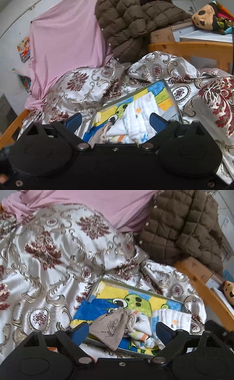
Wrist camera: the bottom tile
The distance from the camera to pixel (128, 224) comes out to 97.0 cm.
As far as I can tell, pixel (207, 305) is 47.9 cm from the camera.
A straight line from pixel (152, 270) to the grey drawstring fabric pouch located at (108, 327) would be 46.2 cm long.
Going straight from pixel (207, 336) to pixel (65, 254) covers 49.9 cm.
